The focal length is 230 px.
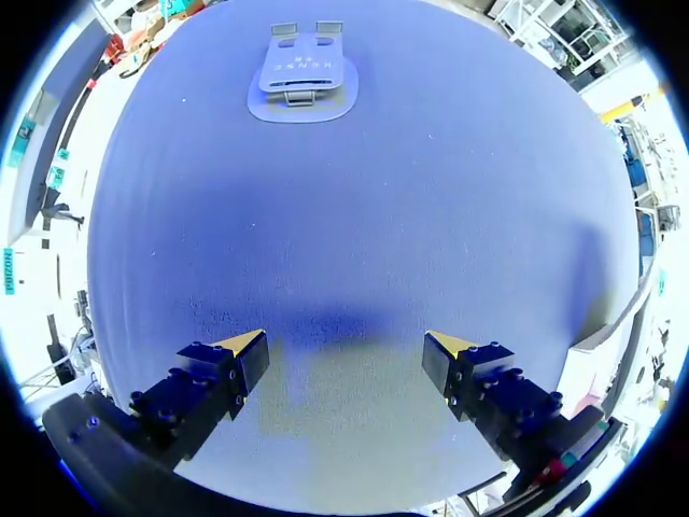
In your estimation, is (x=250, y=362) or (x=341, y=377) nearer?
(x=250, y=362)

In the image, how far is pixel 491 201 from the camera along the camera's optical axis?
5.74 inches

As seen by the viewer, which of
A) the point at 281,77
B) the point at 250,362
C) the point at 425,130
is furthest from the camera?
the point at 425,130

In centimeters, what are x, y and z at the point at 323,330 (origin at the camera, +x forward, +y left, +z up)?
(13.0, 1.4, -4.6)

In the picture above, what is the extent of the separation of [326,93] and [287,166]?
6.7cm

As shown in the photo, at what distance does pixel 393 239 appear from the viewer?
13.7 centimetres

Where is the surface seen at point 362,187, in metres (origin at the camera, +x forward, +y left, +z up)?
(0.136, -0.010, 0.040)

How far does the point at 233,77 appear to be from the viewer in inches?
5.12

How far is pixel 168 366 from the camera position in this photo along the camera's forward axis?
0.117 m

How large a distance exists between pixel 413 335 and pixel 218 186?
0.159m

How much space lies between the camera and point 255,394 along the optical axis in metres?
0.124

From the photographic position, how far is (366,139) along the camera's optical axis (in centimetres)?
13.8

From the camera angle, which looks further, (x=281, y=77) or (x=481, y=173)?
(x=481, y=173)

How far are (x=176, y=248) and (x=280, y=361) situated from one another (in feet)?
0.335

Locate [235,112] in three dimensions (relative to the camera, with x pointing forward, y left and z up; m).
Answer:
(0.129, 0.082, 0.103)

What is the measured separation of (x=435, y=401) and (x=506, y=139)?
0.231 metres

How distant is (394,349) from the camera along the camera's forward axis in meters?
0.134

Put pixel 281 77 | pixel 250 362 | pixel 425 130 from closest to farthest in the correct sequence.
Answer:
pixel 250 362 < pixel 281 77 < pixel 425 130

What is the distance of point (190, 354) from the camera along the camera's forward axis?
2.42 inches

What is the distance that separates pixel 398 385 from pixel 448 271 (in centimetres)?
8.4

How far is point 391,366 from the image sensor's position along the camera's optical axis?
5.25 inches

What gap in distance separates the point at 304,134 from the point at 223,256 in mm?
94
